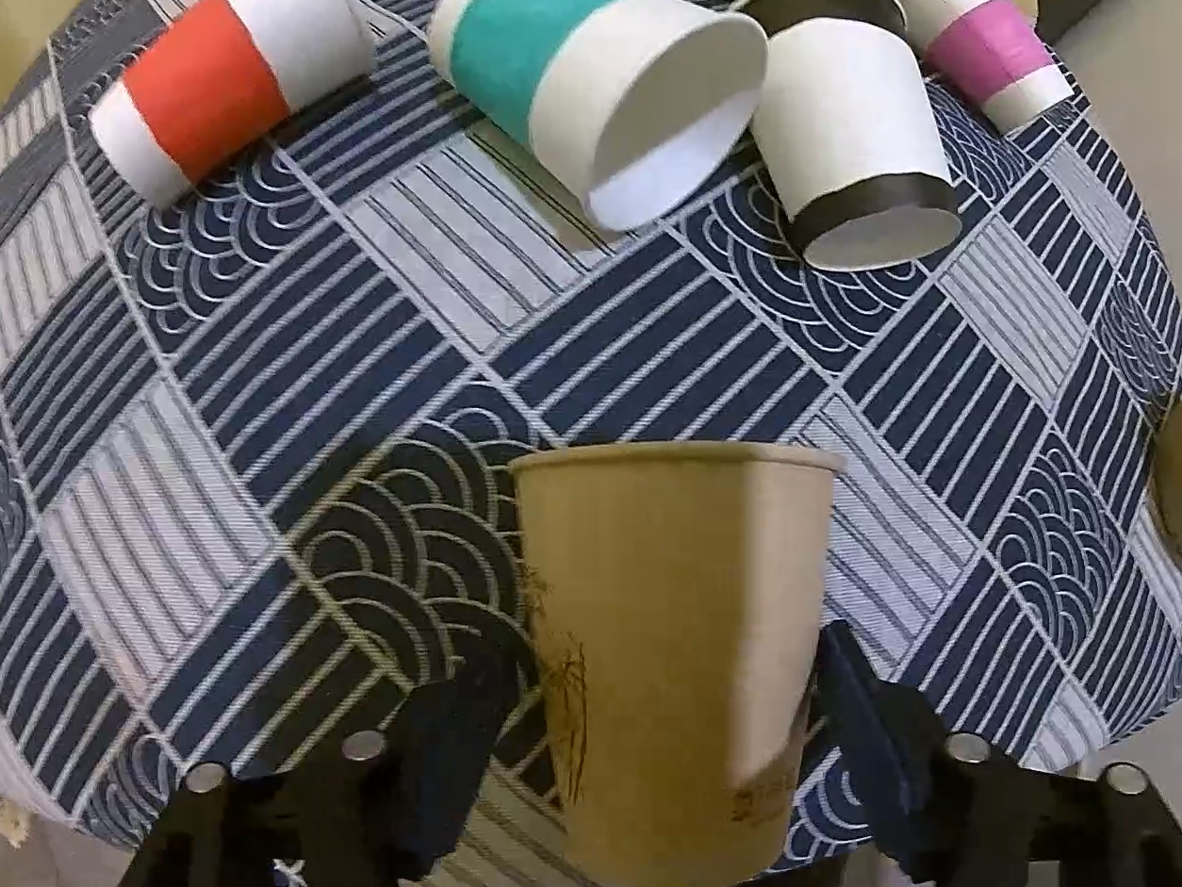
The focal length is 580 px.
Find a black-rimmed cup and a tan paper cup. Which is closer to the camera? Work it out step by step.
Black-rimmed cup: pixel (856, 130), depth: about 13.8 cm
Tan paper cup: pixel (672, 665), depth: about 9.1 cm
Compare the depths: 9.1 < 13.8
Answer: tan paper cup
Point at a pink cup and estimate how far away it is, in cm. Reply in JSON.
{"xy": [989, 41], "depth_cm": 19.0}
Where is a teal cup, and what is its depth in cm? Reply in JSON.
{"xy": [593, 81], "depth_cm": 11.0}
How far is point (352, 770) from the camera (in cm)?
6.7
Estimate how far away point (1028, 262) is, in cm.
21.9
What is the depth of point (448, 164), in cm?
16.0
